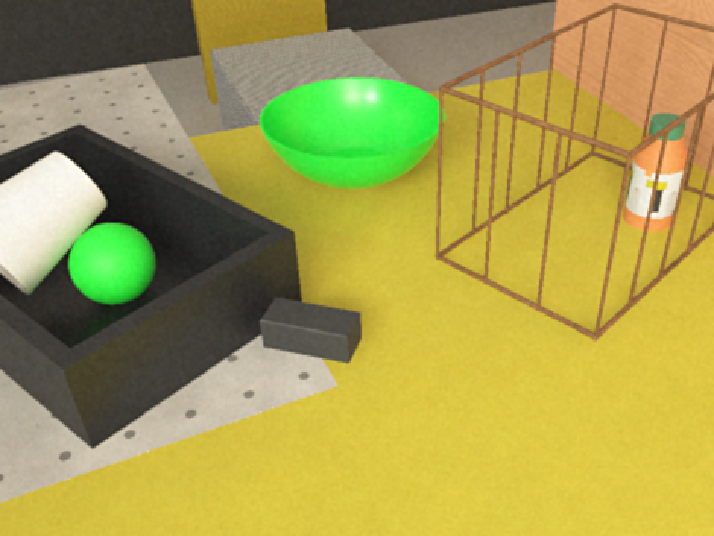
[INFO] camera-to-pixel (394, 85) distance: 0.874m
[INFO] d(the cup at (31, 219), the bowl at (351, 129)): 0.389m
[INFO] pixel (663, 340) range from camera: 0.605m
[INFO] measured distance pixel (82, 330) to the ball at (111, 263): 0.063m
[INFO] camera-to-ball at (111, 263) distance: 0.626m
